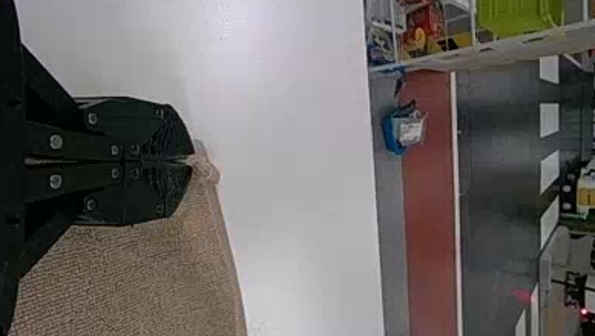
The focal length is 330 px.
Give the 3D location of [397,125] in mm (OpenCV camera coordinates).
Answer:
(554, -238, 1819)

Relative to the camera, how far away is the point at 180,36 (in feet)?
0.68

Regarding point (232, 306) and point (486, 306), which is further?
point (486, 306)

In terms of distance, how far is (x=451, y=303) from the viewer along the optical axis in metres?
2.70

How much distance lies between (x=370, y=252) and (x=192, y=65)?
0.26 metres

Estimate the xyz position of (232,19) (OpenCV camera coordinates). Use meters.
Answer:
(-0.046, -0.105, 0.232)

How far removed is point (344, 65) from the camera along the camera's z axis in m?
0.32

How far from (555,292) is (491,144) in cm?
448.8

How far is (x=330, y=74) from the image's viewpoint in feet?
1.01

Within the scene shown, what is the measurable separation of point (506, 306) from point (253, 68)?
15.536 ft

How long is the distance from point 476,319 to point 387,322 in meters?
1.71

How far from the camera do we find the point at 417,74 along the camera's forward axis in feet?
7.24

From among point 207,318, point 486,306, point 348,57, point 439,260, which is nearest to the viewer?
point 207,318

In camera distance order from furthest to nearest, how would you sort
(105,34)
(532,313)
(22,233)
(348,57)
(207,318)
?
(532,313) > (348,57) > (207,318) > (105,34) > (22,233)

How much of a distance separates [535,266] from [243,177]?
20.477 ft

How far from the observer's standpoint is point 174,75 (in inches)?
8.06

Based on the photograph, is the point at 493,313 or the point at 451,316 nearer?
the point at 451,316

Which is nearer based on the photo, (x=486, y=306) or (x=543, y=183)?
(x=486, y=306)

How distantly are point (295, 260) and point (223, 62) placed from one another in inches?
6.62

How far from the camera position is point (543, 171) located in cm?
544.2

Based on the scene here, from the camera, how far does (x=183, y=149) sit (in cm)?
18.5

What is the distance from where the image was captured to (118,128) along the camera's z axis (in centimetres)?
14.8

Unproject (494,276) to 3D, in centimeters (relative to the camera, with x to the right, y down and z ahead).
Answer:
(211.8, 117.1, 352.7)
